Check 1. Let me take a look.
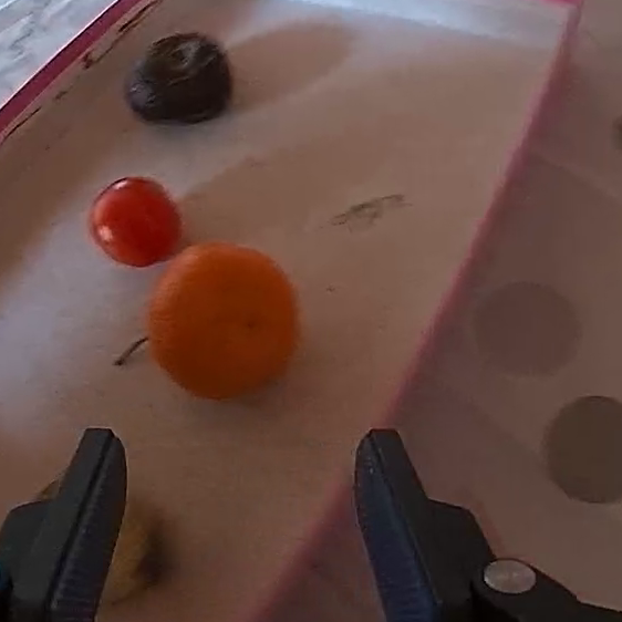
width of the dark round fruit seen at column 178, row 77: 1.6 inches
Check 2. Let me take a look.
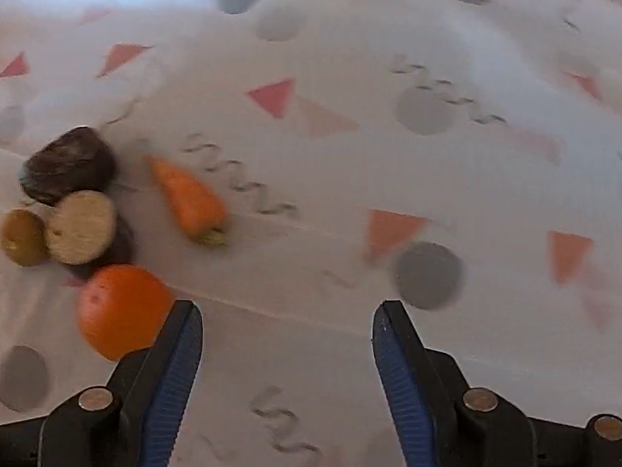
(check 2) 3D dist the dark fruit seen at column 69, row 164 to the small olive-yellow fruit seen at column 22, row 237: 1.6 inches
